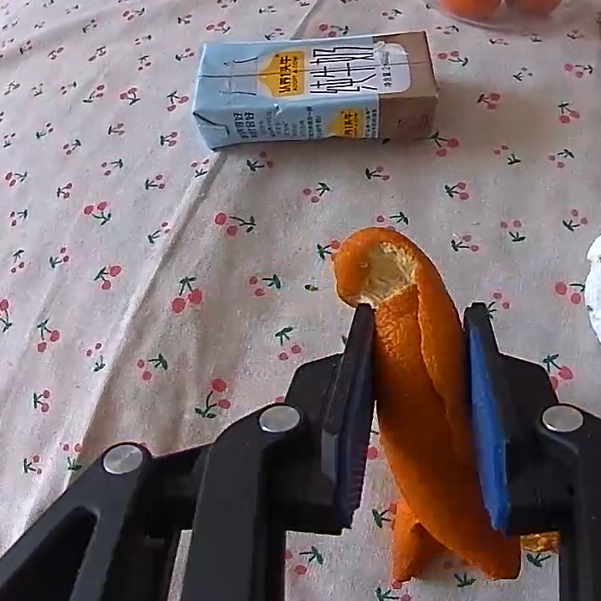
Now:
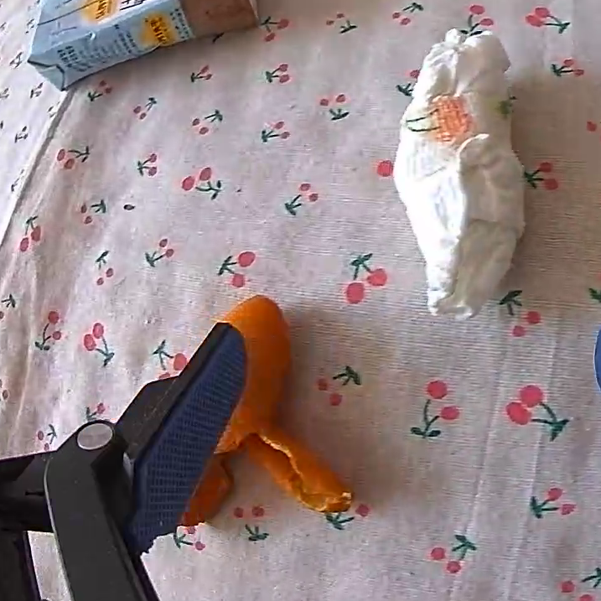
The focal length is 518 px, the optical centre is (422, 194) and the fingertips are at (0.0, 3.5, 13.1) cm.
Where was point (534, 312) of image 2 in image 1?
out of view
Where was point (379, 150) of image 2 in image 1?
[555, 273]
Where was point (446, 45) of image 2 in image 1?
out of view
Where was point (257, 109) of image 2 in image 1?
[442, 219]
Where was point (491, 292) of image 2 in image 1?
out of view
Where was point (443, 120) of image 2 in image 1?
out of view
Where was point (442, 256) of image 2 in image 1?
out of view
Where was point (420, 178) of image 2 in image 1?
out of view
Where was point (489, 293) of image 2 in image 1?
out of view
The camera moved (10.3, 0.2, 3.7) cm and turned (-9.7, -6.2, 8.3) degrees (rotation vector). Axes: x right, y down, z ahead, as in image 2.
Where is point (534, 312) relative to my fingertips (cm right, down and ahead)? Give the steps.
Match in image 1: out of view, so can't triangulate
Estimated depth ≈ 15.2 cm
Right of the camera ≈ 3.4 cm
Down from the camera ≈ 3.6 cm
Offset = (right, down, depth) − fingertips = (3.4, 3.6, 15.2) − (0.0, 3.5, 13.1) = (3.4, 0.1, 2.1) cm
Between the fingers? no
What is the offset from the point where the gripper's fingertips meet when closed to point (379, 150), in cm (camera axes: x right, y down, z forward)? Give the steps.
Match in image 1: (555, 273)
Lens distortion: small
Without the rotation = (555, 273) rotated by (9.7, 6.2, -8.3) degrees = (619, 161)
Disparity in x = 619 − 379 = 240 px
Pixels from centre = 619 − 422 = 197 px
Depth = (focal length × move right − pixels from centre × move ahead) / disparity = (518 × 10.3 − 197 × 3.7) / 240 = (5335.4 − 728.9) / 240 = 4606.5 / 240 = 19.2 cm
Right of the camera = (x − centre x) × depth / focal length = (379 − 422) × 19.2 / 518 = -1.6 cm
Down from the camera = (y − centre y) × depth / focal length = (150 − 194) × 19.2 / 518 = -1.6 cm
Offset = (right, down, depth) − fingertips = (-1.6, -1.6, 19.2) − (0.0, 3.5, 13.1) = (-1.6, -5.1, 6.1) cm
Between the fingers? no
